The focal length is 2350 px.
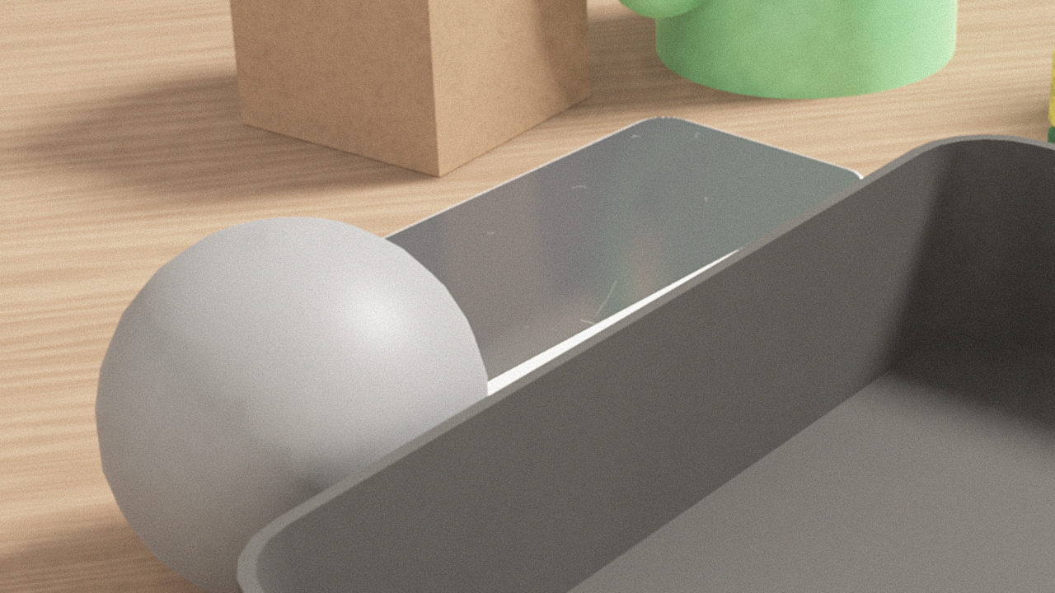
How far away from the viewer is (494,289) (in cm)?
49.7

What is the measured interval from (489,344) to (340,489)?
0.13 m

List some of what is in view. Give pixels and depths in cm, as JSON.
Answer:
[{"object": "ball", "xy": [270, 382], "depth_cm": 36.7}]

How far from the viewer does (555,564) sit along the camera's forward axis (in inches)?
15.62

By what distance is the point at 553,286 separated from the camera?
0.50 m

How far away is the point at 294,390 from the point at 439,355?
0.088ft

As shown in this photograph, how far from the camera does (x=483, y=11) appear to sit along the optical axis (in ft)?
1.86

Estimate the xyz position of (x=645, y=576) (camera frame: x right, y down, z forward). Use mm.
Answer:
(20, 48, 405)

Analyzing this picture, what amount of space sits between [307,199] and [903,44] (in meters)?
0.16

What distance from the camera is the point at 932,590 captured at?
0.40 meters

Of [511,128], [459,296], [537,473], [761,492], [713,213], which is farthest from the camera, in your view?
[511,128]

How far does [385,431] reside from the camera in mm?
371

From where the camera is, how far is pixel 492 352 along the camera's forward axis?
0.47 metres

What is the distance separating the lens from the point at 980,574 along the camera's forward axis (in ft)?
1.32

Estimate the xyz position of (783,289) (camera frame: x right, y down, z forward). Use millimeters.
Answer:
(47, -1, 429)

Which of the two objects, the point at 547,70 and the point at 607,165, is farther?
the point at 547,70

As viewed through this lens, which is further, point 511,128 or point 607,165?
point 511,128

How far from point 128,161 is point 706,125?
146 millimetres
